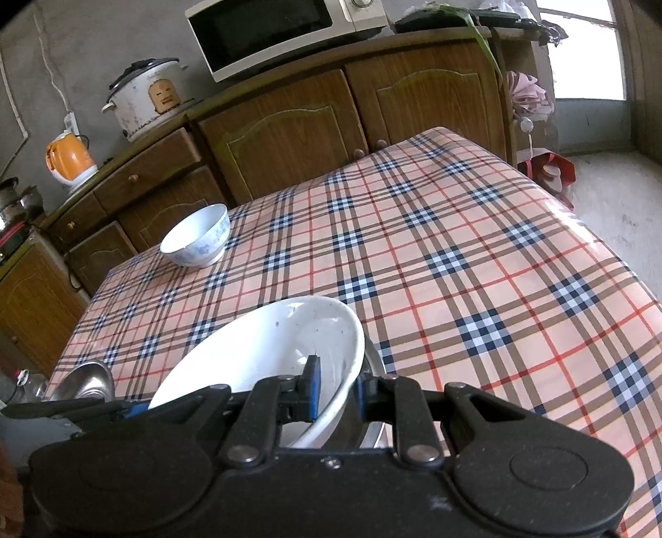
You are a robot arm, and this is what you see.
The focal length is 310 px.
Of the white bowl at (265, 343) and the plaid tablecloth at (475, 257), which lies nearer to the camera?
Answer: The white bowl is in front.
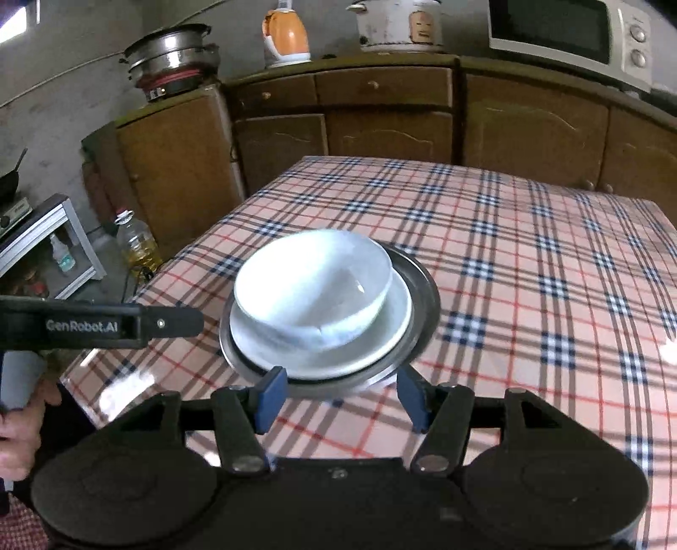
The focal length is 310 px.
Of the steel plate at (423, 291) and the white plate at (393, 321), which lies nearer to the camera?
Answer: The white plate is in front.
